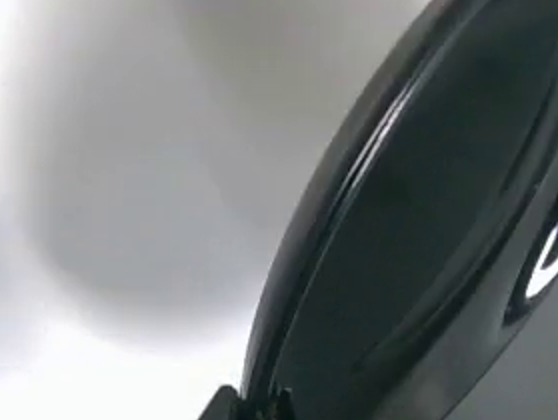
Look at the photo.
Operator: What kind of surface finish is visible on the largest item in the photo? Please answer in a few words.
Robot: Smooth and glossy, with bright reflections
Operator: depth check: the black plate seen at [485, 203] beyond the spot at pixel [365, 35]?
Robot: No.
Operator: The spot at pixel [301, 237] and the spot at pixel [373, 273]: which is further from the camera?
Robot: The spot at pixel [373, 273].
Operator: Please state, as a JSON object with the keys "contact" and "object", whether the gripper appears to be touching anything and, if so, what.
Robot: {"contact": true, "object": "rim of a dark, plate-like item"}
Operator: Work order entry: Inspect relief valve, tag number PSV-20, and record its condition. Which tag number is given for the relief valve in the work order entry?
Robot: The tag number given for the relief valve is PSV-20.
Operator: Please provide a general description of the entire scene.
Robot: A dark, shiny, plate-like object with a curved rim fills much of the right side of the view, seen at a steep tilt. Behind it is a blurred, pale grey and white background, and small dark tips, apparently part of the gripper, appear at the bottom edge by the rim.
